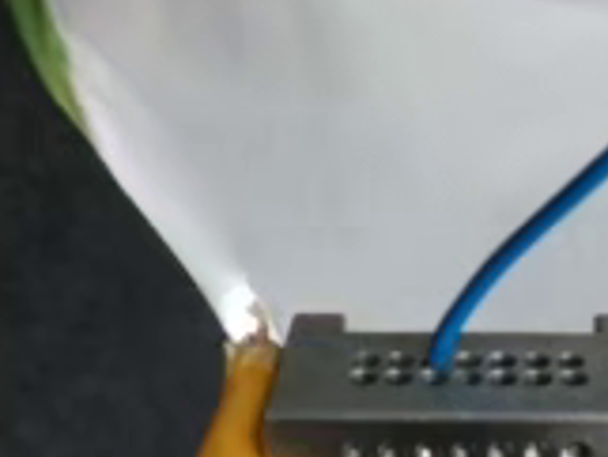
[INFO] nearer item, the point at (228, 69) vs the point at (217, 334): The point at (228, 69).
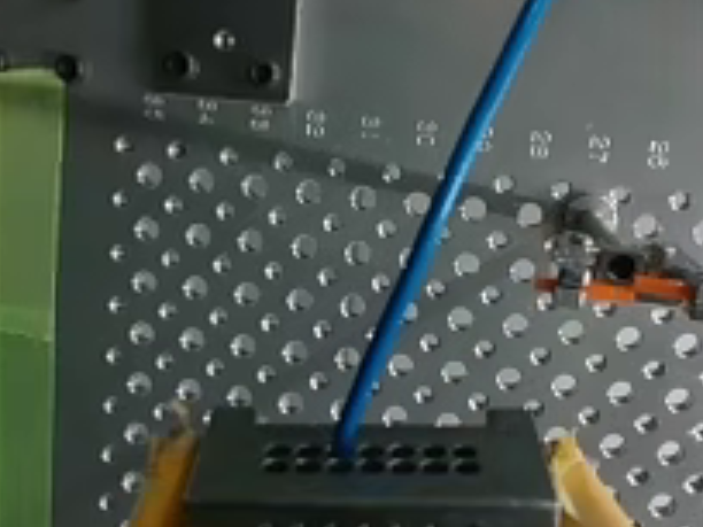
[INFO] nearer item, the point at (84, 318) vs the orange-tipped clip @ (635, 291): The orange-tipped clip @ (635, 291).
